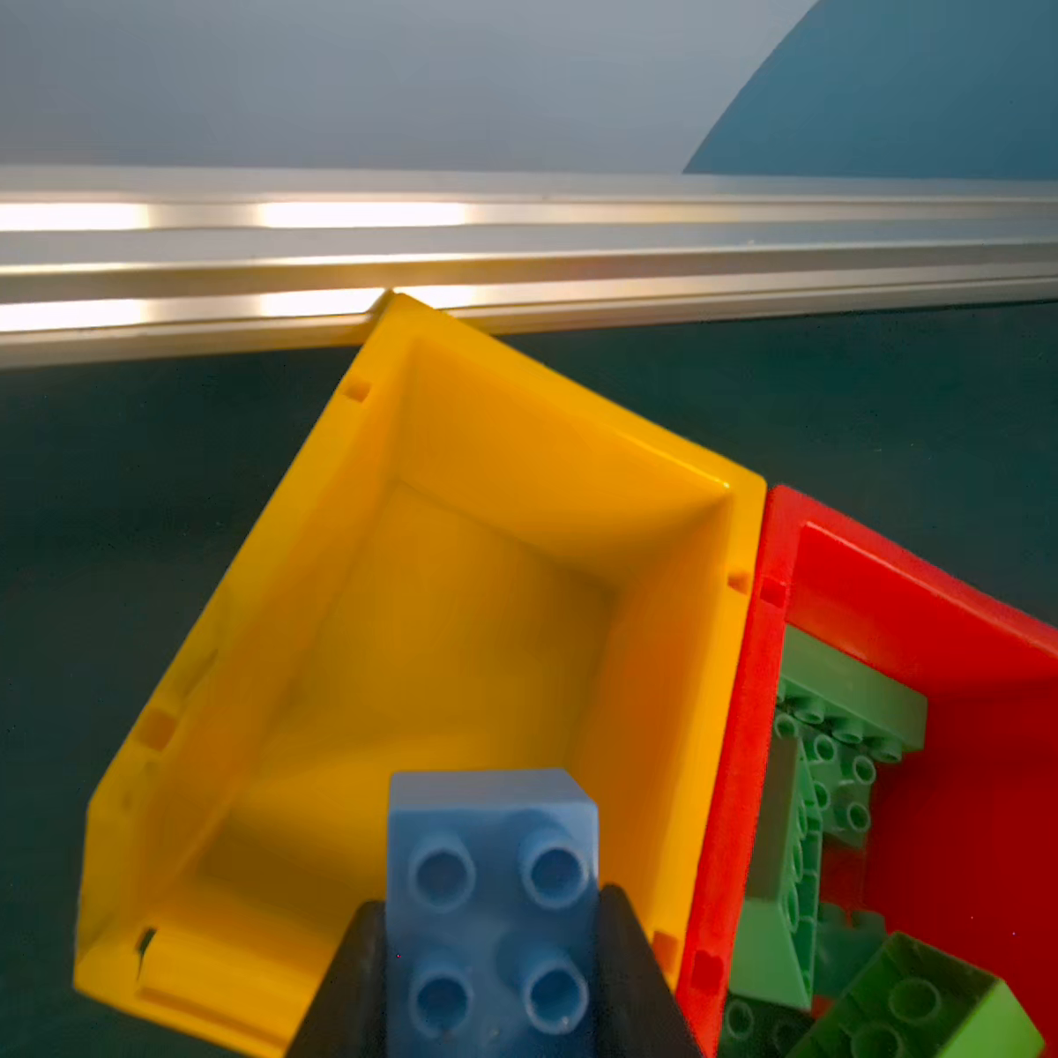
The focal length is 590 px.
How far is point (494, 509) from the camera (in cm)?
22.1
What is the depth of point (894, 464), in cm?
30.3
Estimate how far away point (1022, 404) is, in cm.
34.2
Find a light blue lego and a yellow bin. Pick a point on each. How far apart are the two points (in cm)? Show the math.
Light blue lego: at (488, 835), depth ≈ 7.9 cm
Yellow bin: at (477, 600), depth ≈ 21.9 cm
Offset across the image ≈ 2.4 cm
Depth offset = 21.9 - 7.9 = 14.0 cm
Total distance = sqrt(offset across the image^2 + depth offset^2) = sqrt(2.4^2 + 14.0^2) = 14.2 cm
